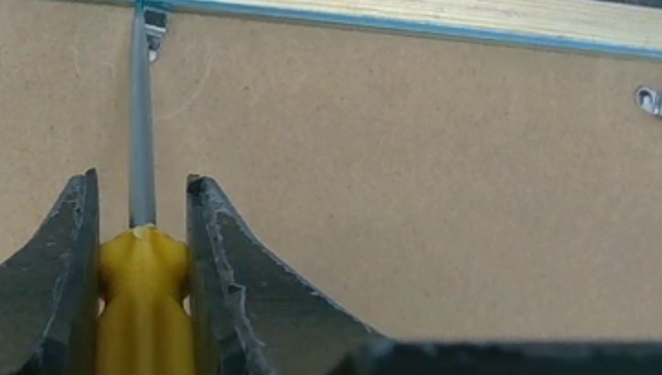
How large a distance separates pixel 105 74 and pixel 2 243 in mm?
53

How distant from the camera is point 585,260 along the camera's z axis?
0.941ft

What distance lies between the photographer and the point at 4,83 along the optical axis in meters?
0.197

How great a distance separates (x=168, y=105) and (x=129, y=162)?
2.0cm

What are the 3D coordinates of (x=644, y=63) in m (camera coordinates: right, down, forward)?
(0.104, -0.043, 0.294)

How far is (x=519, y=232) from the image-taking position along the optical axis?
0.274m

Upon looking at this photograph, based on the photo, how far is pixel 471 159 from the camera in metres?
0.264

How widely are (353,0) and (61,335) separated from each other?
175mm

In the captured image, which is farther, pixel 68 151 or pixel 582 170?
pixel 582 170

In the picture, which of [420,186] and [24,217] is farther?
[420,186]

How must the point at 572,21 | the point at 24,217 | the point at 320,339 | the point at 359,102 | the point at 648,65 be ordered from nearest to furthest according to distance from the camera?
the point at 320,339
the point at 24,217
the point at 359,102
the point at 572,21
the point at 648,65

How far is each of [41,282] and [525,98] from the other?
208 millimetres

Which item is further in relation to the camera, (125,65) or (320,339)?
(125,65)

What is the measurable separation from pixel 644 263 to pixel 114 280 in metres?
0.231

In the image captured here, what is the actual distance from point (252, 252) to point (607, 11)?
7.93 inches

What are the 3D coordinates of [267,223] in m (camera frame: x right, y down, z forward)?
(-0.019, 0.010, 0.234)

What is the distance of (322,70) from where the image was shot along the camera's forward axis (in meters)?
0.238

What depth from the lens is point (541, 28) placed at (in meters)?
0.263

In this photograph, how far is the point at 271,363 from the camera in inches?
2.68

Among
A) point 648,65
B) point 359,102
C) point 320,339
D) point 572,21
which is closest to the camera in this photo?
point 320,339

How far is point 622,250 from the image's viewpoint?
29.5 centimetres

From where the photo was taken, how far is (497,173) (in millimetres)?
268

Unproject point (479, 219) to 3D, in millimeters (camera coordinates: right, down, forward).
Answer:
(44, 9, 266)
